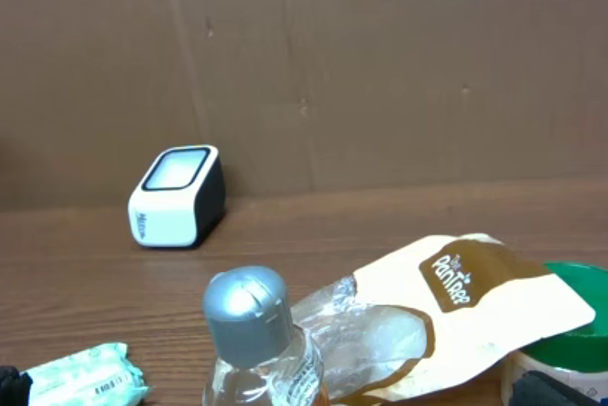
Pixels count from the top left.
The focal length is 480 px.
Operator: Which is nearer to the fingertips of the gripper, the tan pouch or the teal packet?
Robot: The tan pouch sits closer.
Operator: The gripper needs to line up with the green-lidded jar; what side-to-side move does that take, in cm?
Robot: About 14.5 cm right, I think.
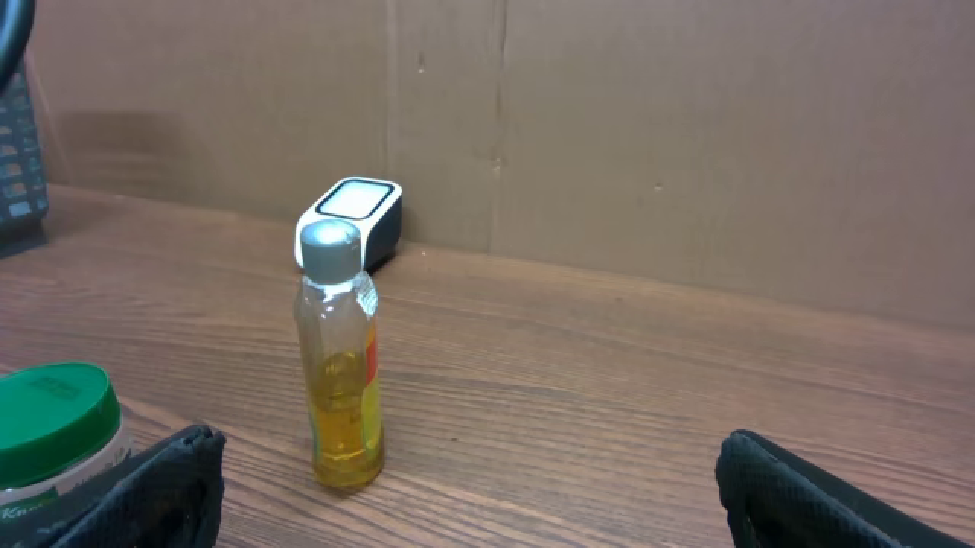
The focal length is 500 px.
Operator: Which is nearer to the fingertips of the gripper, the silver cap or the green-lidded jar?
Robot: The silver cap sits closer.
